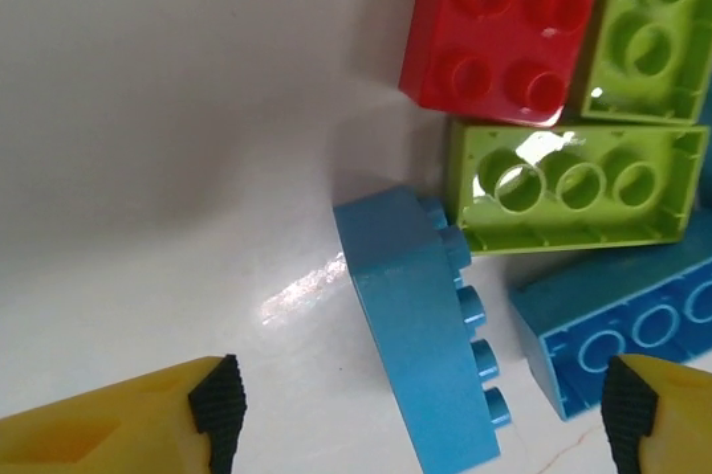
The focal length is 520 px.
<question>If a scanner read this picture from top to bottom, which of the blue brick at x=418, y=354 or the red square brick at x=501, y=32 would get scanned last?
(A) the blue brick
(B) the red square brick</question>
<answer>(A)</answer>
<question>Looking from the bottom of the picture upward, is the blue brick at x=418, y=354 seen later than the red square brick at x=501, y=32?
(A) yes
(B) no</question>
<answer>(B)</answer>
